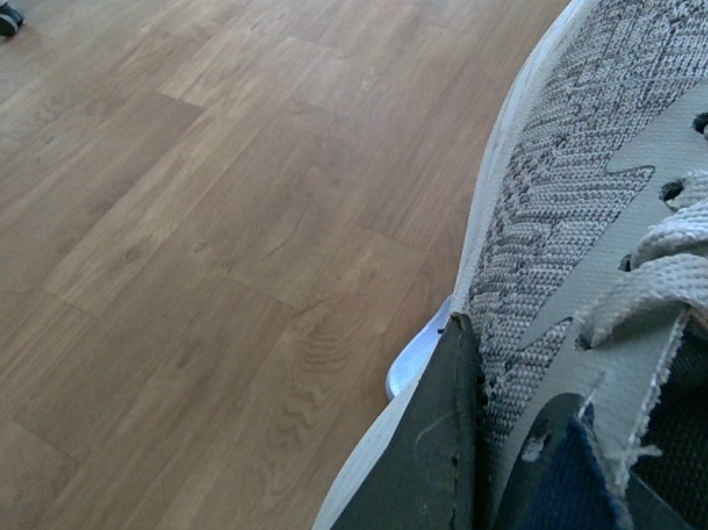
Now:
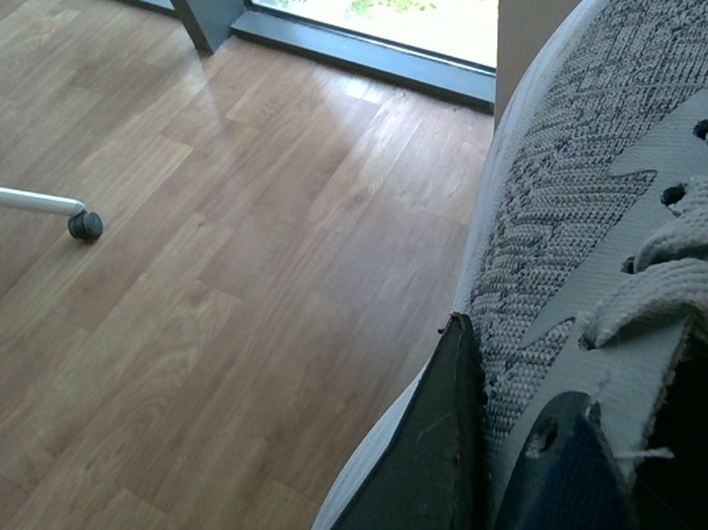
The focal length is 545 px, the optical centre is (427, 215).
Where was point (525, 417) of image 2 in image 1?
on the gripper
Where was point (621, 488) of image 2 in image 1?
on the gripper
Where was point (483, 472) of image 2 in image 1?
on the gripper
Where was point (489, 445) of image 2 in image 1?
on the gripper
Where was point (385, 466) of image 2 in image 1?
on the gripper
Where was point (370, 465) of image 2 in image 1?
on the gripper
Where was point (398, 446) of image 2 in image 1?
on the gripper
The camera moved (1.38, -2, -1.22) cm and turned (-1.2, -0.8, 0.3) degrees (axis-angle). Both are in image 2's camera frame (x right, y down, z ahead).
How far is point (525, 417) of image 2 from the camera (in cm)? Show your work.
Match in image 1: it moves with the camera, so can't triangulate
Depth: about 7.3 cm
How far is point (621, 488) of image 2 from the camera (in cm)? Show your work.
Match in image 1: it moves with the camera, so can't triangulate
Depth: about 5.7 cm
